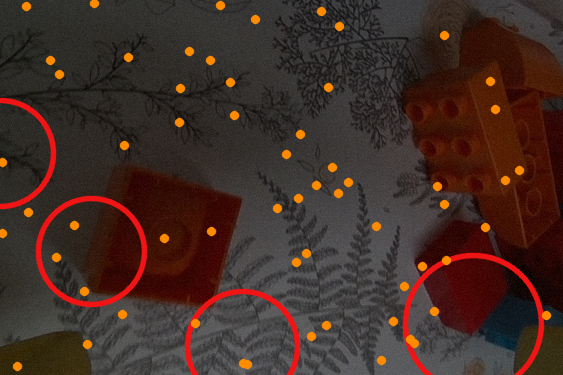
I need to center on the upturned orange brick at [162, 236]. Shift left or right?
left

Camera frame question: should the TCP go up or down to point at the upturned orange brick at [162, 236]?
up

